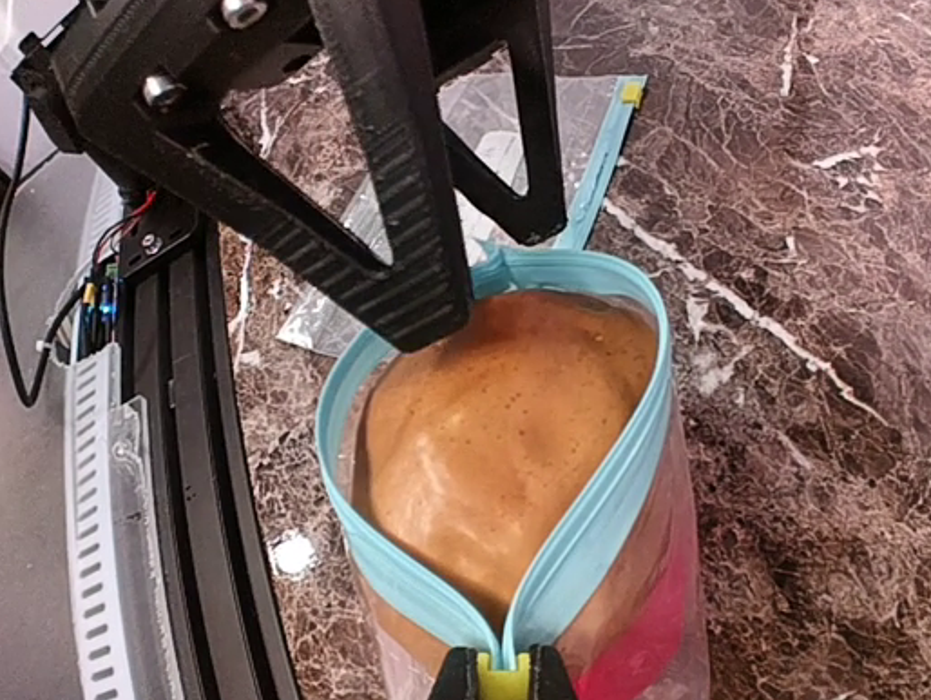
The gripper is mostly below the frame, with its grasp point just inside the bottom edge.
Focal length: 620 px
Ignoring left-right and up-down, how far ahead of the fingers along the tool axis is the bag at pixel column 623, row 543 (metres)? Around 0.014 m.
To center the bag at pixel column 623, row 543 on the gripper's axis, what sideways and vertical motion is required (metres)? Right 0.020 m, up 0.017 m.
